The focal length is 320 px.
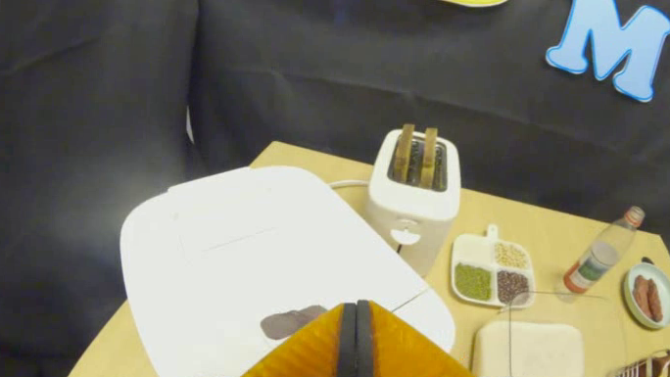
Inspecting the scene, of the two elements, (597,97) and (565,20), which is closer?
(565,20)

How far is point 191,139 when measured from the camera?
3.298 feet

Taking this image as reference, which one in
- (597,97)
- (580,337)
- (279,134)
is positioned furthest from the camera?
(279,134)

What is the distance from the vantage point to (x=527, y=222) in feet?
2.16

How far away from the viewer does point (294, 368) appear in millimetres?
91

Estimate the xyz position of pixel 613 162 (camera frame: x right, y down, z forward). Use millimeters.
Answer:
(801, -72, 632)

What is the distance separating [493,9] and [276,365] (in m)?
0.79

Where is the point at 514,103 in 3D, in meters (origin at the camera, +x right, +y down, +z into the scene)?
(0.449, -0.238, 0.662)

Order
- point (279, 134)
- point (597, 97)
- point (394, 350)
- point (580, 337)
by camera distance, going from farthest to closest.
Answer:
point (279, 134)
point (597, 97)
point (580, 337)
point (394, 350)

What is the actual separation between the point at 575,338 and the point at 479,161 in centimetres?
58.0

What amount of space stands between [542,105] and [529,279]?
1.591 feet

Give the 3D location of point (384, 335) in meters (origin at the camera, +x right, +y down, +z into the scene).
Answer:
(0.019, 0.069, 0.114)

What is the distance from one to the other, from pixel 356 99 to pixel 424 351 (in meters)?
0.76

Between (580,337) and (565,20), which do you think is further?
(565,20)

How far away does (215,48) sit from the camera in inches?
30.24

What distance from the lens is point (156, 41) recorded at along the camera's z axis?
63.7 centimetres

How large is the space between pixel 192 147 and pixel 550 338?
44.39 inches

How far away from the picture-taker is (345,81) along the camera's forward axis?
0.75m

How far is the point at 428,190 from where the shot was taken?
0.46 metres

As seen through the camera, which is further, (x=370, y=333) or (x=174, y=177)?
(x=174, y=177)

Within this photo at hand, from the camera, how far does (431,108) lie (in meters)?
0.74

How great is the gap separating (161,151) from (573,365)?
1129mm

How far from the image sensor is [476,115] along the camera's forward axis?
2.344ft
